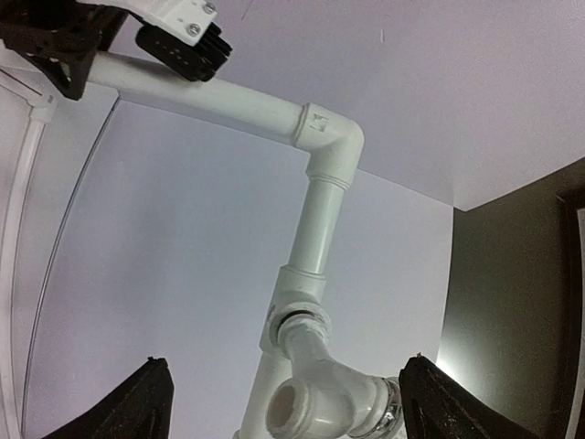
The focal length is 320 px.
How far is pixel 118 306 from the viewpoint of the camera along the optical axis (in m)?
0.544

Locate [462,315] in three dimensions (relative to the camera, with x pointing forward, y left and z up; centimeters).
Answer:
(77.9, -50.6, -27.5)

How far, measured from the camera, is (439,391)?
7.3 centimetres

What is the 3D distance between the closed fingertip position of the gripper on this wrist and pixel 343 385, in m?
0.018

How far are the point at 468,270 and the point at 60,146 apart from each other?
1039mm

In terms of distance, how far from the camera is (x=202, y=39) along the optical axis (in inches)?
6.05

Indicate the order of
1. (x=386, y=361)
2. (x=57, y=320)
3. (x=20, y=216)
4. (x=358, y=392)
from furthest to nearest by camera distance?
(x=386, y=361)
(x=57, y=320)
(x=20, y=216)
(x=358, y=392)

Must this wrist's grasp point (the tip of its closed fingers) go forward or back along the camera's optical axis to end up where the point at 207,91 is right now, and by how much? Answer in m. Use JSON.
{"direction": "forward", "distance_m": 0.095}

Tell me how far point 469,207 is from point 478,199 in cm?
5.8

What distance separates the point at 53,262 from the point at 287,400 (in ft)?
2.124

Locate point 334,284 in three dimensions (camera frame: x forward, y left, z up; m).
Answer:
(0.668, -0.105, -0.140)

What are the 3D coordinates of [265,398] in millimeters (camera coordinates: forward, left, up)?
(206, 15, -131)

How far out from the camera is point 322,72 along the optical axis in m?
0.482

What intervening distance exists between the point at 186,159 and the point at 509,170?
2.382 feet

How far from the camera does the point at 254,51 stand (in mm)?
464

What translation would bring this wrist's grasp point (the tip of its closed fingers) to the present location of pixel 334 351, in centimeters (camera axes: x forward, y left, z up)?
(53.7, -10.1, -23.1)

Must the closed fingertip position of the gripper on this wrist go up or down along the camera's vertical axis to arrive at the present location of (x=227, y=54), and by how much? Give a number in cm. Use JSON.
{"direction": "up", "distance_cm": 15.1}

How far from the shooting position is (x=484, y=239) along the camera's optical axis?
868 mm

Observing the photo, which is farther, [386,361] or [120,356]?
[386,361]

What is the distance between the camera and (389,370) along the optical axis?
2.140 feet

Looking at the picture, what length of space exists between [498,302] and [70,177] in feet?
3.952

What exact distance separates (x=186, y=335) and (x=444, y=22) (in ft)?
2.232

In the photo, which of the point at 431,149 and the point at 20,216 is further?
the point at 431,149

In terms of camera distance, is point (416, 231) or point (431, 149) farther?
point (416, 231)

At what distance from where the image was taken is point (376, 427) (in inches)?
3.58

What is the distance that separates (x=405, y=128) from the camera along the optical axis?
0.569 meters

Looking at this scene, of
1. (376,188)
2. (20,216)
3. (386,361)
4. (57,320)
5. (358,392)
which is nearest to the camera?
(358,392)
